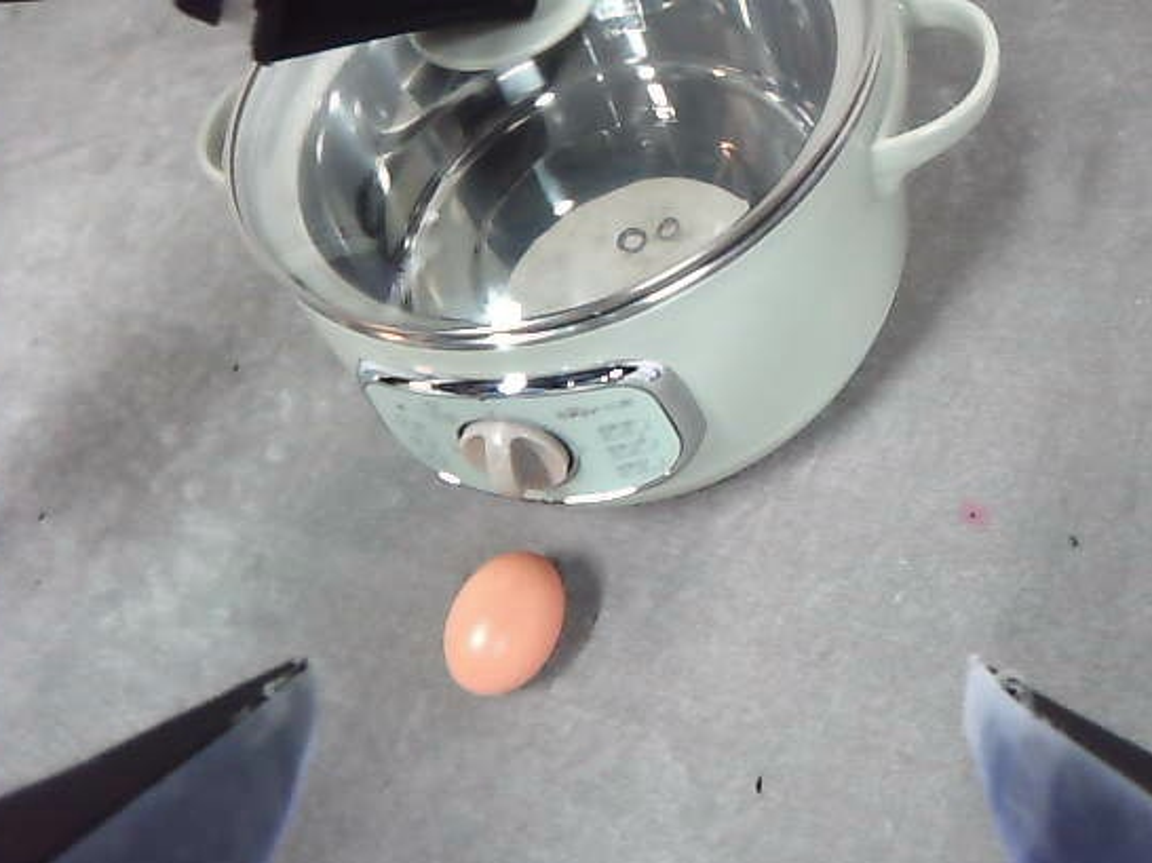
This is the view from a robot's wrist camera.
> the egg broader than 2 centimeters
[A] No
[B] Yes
B
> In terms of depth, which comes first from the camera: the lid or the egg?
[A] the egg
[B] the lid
A
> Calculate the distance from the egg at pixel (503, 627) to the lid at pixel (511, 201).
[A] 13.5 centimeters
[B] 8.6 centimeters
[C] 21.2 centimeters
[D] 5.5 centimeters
C
